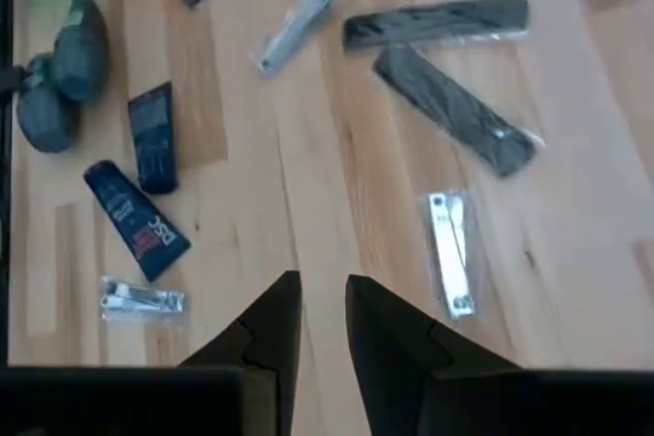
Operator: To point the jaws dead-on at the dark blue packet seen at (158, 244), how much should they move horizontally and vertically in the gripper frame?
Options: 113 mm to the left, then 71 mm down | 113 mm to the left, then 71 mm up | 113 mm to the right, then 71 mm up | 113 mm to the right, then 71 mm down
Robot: 113 mm to the left, then 71 mm down
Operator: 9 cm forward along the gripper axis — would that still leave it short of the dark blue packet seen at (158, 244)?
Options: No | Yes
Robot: Yes
